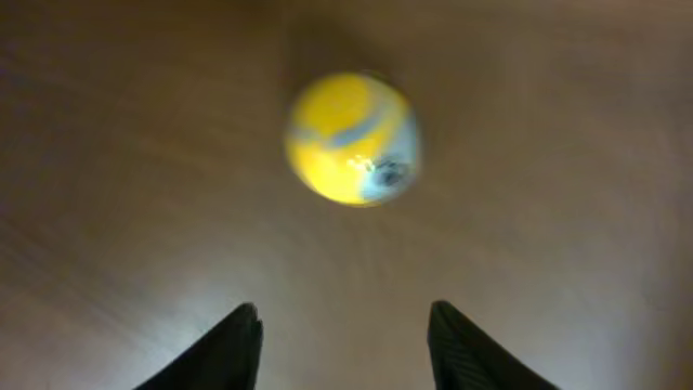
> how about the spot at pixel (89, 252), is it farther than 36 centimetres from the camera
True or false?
False
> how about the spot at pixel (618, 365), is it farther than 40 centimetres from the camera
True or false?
False
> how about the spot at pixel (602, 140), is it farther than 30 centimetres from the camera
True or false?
False
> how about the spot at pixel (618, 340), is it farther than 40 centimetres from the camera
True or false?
False
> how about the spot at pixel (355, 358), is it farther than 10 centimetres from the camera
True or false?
True
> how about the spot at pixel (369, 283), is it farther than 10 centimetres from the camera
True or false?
True
